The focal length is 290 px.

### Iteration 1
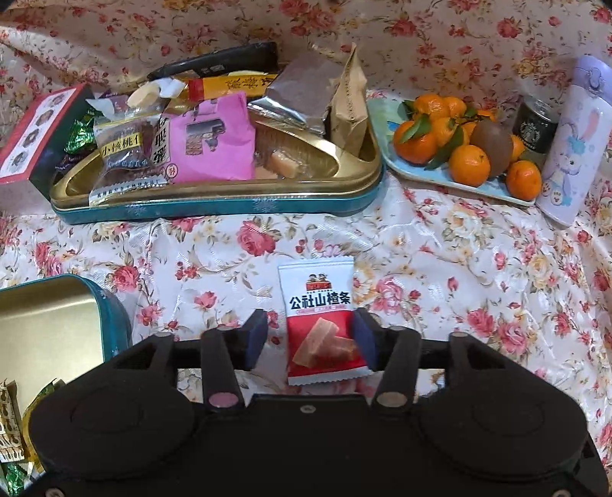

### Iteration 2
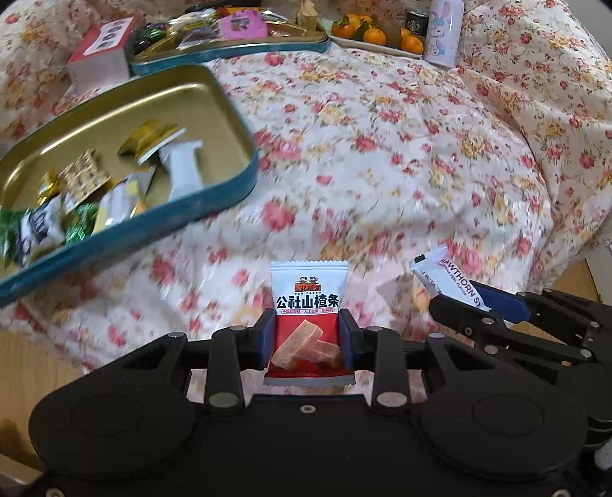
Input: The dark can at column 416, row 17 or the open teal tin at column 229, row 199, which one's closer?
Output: The open teal tin.
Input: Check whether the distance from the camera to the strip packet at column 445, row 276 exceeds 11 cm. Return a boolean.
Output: True
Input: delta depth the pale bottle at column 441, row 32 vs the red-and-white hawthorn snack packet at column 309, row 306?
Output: Approximately 20.6 cm.
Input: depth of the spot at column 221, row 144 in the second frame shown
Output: Approximately 25.1 cm.
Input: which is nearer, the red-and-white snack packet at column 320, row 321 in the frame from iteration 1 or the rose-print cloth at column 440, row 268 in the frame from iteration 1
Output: The red-and-white snack packet.
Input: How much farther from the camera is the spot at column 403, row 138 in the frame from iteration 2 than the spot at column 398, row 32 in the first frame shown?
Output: 7.3 cm.
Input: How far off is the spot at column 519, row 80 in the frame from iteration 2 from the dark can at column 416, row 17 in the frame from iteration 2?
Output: Approximately 23.3 cm.
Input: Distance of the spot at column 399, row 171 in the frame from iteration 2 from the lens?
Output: Approximately 26.3 cm.
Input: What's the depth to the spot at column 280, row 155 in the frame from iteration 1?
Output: Approximately 20.7 cm.
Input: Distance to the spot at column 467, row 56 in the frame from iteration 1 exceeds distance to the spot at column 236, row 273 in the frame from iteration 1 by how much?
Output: Approximately 3.1 cm.
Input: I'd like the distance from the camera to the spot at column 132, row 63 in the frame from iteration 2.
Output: Approximately 28.5 cm.
